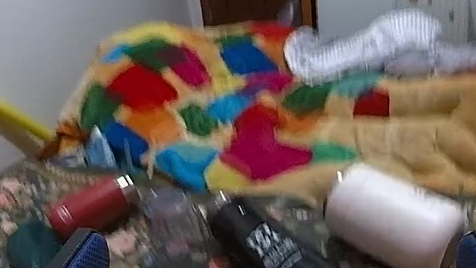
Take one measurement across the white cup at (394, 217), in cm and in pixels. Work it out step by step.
Physical span: about 8.6 cm
Endpoints: (377, 261), (409, 182)
Apparent span = sqrt((409 - 377)^2 + (261 - 182)^2) = 85 px
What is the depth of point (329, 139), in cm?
82.3
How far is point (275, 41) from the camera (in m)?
1.24
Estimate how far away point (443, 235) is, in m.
0.35
